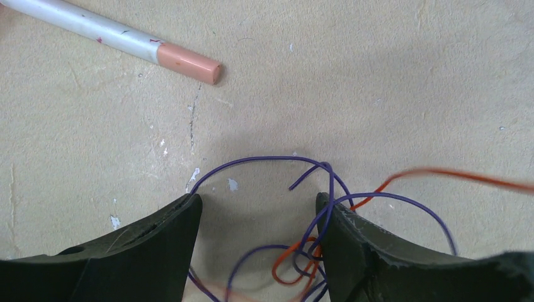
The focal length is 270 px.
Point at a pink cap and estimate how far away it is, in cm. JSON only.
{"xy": [179, 59], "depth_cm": 13.6}
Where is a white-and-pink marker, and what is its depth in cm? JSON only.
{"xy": [208, 69], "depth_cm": 13.6}
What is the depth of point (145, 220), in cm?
10.0
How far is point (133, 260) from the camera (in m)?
0.07
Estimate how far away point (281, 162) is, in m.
0.15
